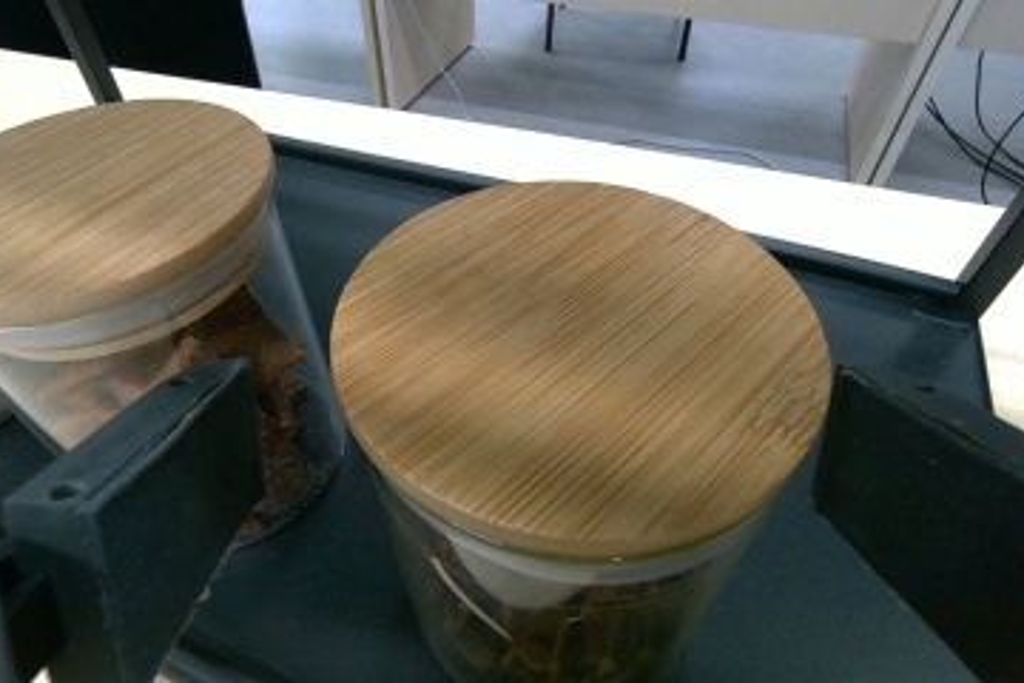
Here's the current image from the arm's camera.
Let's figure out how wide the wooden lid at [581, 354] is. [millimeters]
64 mm
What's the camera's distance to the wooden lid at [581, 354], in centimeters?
8.2 cm
